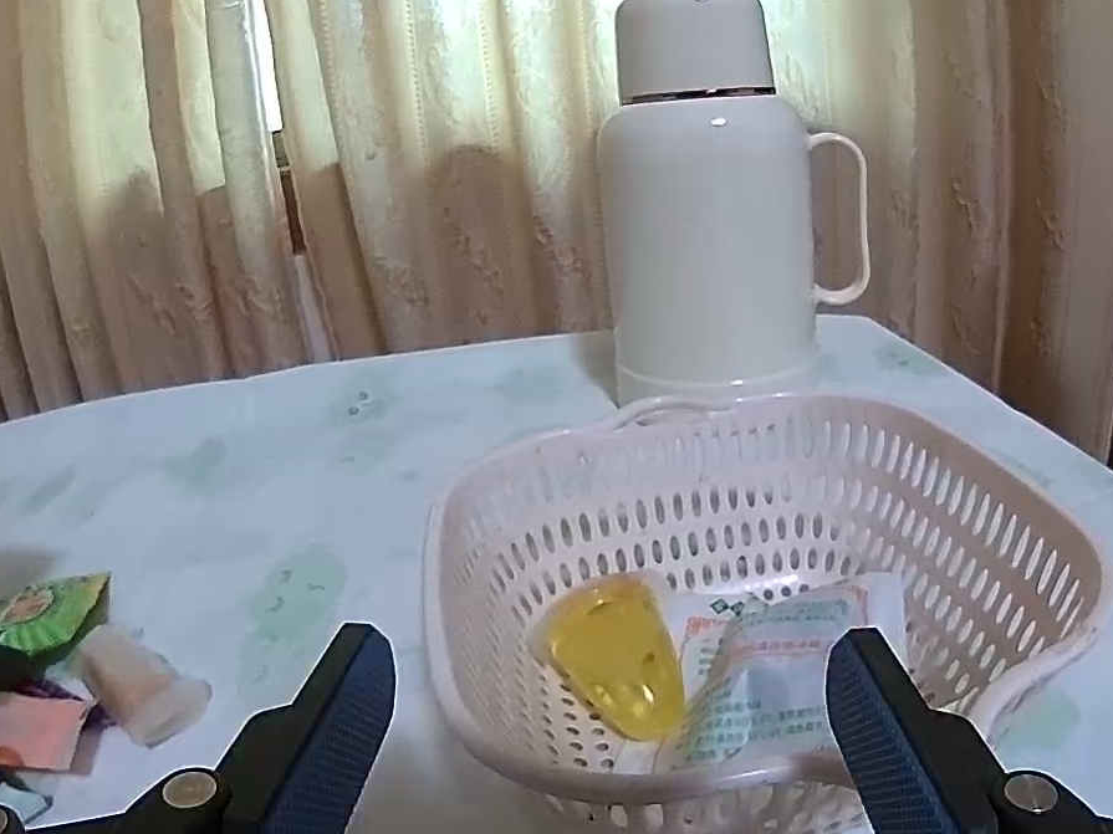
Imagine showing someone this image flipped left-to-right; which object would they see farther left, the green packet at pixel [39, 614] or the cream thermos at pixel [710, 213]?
the cream thermos
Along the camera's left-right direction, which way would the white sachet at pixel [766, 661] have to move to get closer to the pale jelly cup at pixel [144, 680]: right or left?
left
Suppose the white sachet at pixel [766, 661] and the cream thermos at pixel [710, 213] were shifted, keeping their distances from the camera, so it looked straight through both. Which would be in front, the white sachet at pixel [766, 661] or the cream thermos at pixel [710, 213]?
the white sachet
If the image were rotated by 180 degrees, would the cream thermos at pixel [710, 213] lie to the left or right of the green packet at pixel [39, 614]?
left
